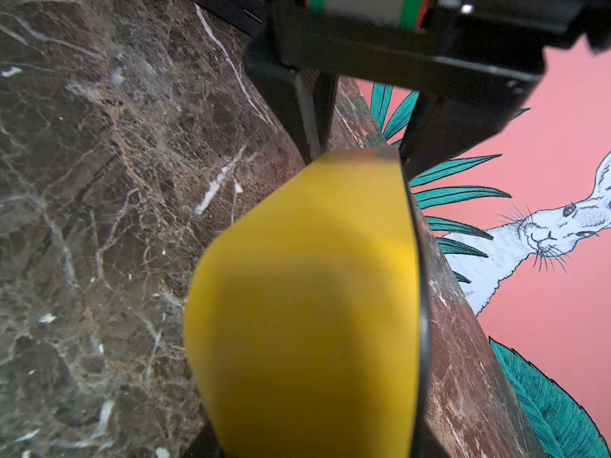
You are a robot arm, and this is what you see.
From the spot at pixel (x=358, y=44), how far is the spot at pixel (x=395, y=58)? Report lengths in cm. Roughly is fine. about 1 cm
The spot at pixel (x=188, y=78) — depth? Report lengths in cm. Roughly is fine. about 22 cm
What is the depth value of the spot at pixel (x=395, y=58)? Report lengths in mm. about 63 mm
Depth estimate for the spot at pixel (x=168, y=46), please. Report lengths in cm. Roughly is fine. about 22 cm
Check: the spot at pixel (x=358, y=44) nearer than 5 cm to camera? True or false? false
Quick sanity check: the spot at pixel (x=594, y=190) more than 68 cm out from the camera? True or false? false
